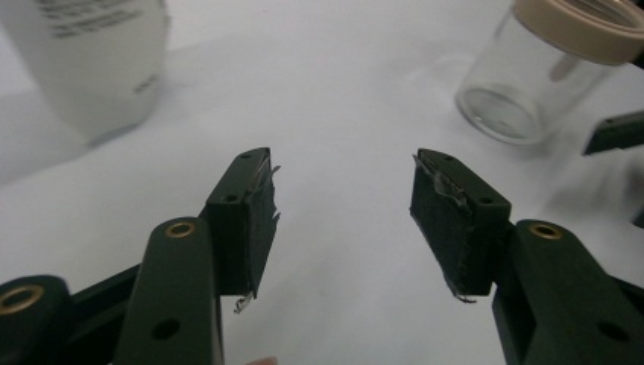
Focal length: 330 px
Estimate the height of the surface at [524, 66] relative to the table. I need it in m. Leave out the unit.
0.056
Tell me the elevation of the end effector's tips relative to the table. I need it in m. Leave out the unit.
0.071
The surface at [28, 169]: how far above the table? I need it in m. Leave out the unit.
0.000
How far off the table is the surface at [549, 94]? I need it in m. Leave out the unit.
0.047
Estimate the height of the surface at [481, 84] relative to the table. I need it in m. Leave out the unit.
0.029
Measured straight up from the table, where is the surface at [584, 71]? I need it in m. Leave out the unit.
0.069
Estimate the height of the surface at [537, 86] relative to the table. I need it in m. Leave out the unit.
0.049
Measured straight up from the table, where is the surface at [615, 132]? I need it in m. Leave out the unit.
0.053
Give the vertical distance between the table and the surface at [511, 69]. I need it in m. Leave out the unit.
0.050
